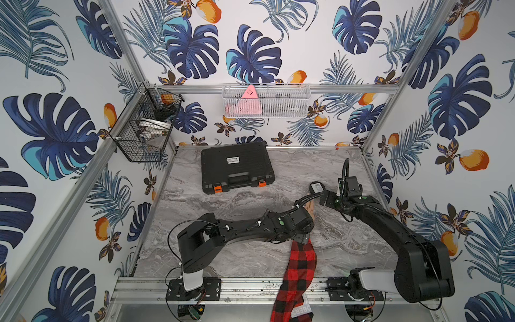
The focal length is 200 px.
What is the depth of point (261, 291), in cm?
76.7
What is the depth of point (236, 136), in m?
1.22
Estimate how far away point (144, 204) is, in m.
0.98
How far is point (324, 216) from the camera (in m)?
0.95
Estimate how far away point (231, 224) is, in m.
0.50
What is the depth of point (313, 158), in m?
1.20
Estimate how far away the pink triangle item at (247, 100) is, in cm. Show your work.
Physical size ≈ 11.9 cm
Edges: (247, 87), (247, 114)
Size in the image = 114 - 87 = 27 px
Distance = focal length × physical size / size in the image = 200 × 11.9 / 27 = 88.1 cm
